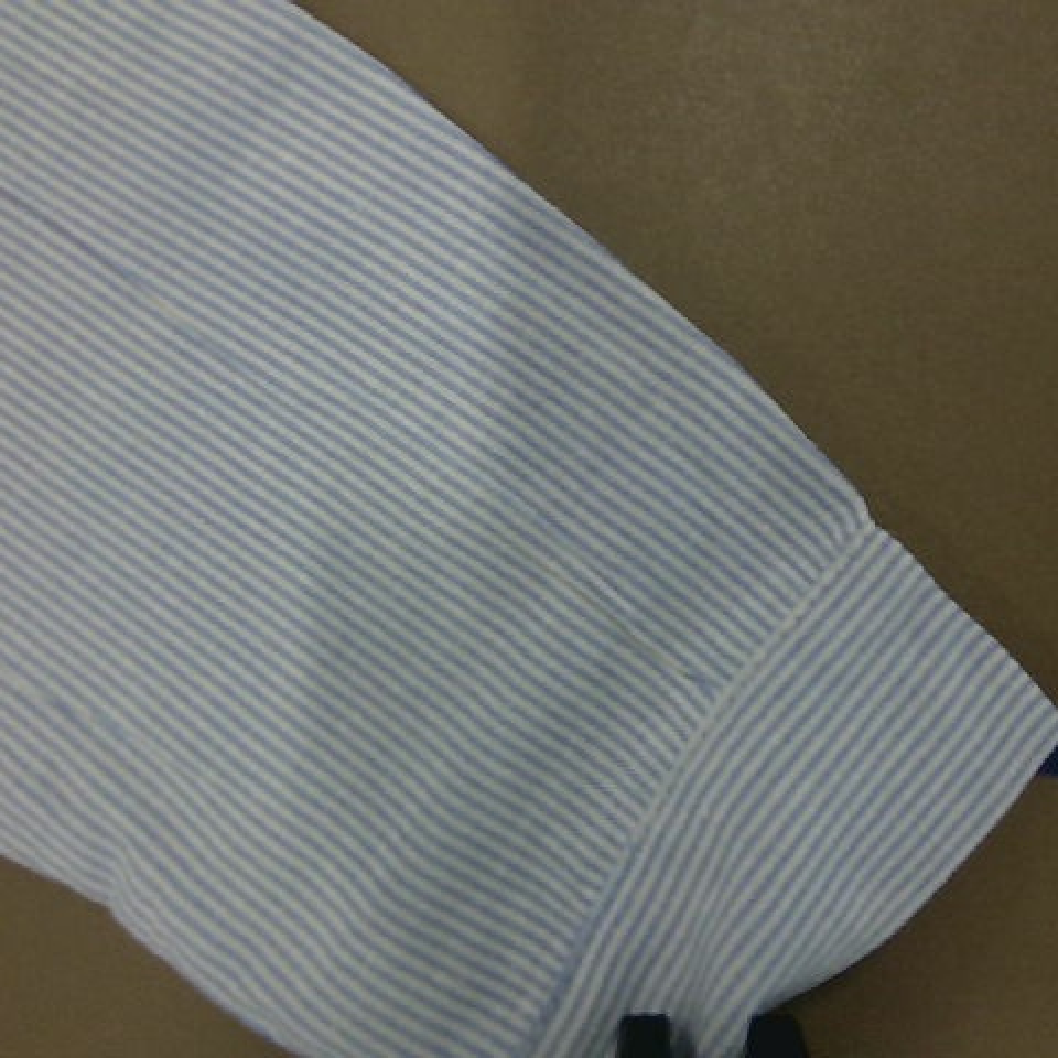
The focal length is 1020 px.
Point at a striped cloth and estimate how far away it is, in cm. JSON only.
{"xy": [400, 622], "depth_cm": 16.4}
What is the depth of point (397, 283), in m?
0.165
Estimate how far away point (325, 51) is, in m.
0.165
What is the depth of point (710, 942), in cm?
15.6
